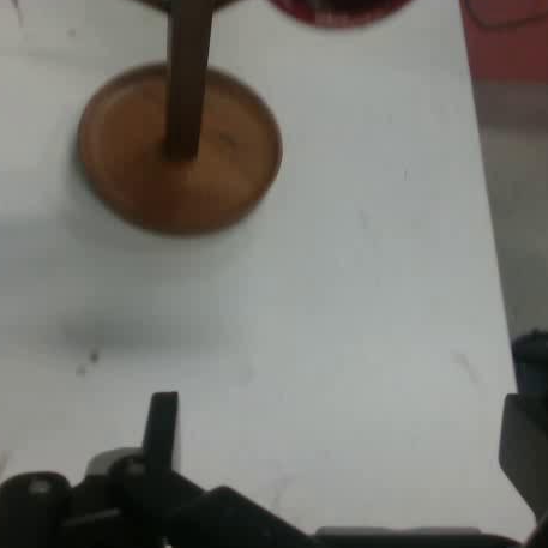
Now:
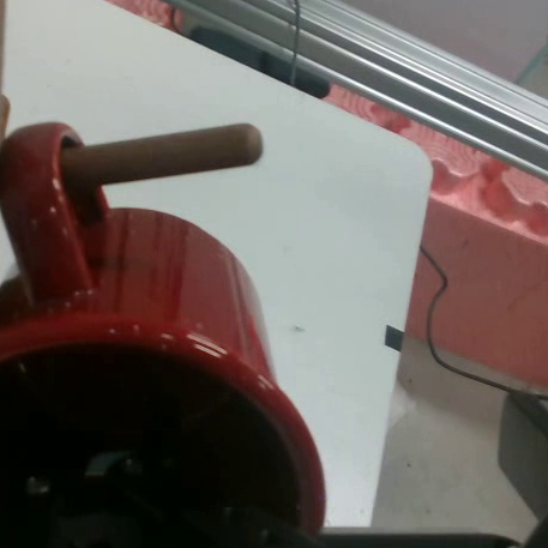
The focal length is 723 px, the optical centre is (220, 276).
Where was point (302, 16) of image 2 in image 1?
out of view
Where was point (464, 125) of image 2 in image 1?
out of view
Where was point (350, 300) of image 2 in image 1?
out of view
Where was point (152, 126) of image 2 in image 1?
out of view
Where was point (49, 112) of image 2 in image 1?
out of view
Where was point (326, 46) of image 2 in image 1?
out of view
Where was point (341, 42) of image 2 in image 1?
out of view
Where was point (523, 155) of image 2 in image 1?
out of view
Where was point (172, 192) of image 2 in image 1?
out of view
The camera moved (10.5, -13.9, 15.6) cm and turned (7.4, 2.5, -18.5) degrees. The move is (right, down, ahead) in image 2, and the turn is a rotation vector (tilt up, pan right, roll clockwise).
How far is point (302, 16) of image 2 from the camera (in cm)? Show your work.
Same point in image 1: out of view, so can't triangulate
Estimated depth: about 76.9 cm
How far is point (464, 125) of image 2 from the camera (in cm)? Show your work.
Same point in image 1: out of view, so can't triangulate
Estimated depth: about 81.1 cm
